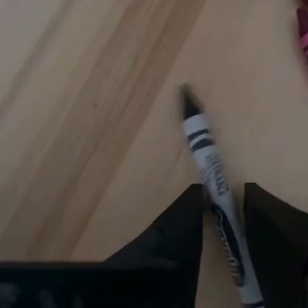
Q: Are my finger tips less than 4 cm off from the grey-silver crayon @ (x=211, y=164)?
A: Yes
